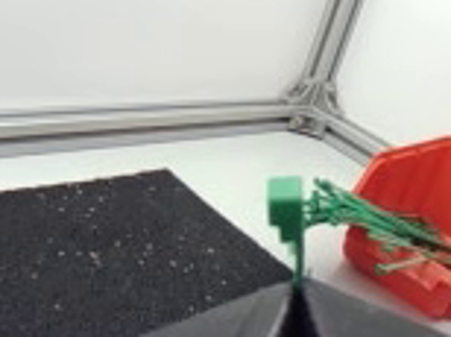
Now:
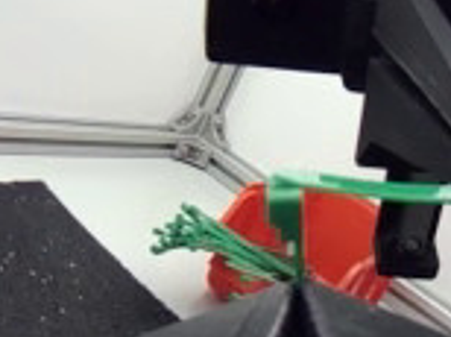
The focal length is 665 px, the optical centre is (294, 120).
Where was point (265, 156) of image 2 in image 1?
[378, 120]
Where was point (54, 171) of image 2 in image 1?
[177, 157]
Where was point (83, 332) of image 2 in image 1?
hidden
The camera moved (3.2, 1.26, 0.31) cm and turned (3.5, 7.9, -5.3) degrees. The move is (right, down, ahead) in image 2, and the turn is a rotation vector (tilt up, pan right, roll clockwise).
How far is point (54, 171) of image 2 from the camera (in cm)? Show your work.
Match in image 1: (177, 157)
Lens distortion: too large to triangulate
Depth ≈ 76.8 cm
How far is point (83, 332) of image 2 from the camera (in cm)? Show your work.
Match in image 1: hidden, so can't triangulate
Depth ≈ 49.8 cm
